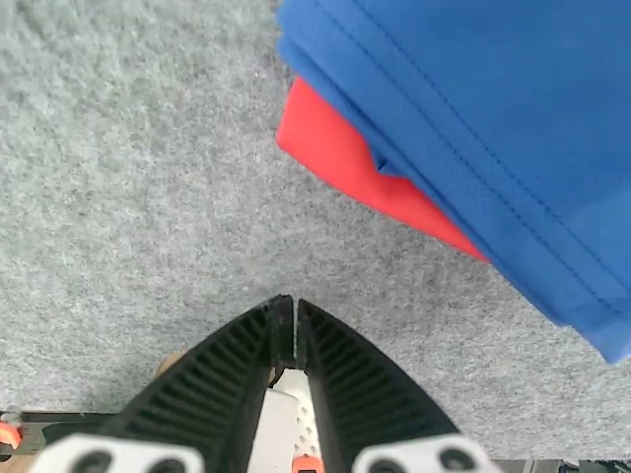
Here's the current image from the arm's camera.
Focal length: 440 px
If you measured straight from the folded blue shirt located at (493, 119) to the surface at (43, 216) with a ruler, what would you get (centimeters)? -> 19.3
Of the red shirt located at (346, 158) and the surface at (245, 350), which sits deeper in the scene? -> red shirt located at (346, 158)
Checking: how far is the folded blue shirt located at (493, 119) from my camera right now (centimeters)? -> 11.9
